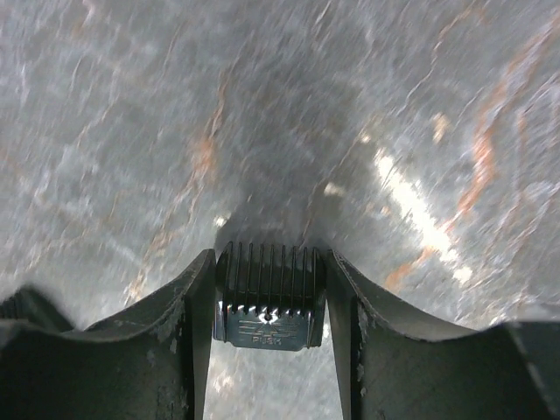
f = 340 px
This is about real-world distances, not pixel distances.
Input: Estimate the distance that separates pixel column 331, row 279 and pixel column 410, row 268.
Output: 0.046 m
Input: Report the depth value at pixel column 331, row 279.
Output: 0.124 m
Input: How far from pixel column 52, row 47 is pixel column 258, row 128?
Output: 0.092 m
